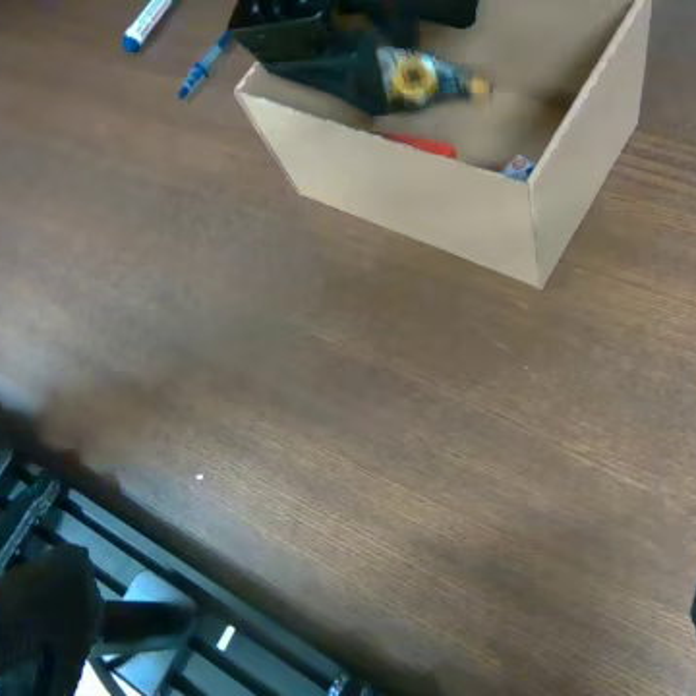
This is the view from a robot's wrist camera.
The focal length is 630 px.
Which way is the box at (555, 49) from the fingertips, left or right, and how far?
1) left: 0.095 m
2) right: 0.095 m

2) right: 0.095 m

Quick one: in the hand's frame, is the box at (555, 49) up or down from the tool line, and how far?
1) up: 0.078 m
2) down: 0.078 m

1) up: 0.078 m

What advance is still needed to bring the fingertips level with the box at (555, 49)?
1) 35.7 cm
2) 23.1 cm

1) 35.7 cm

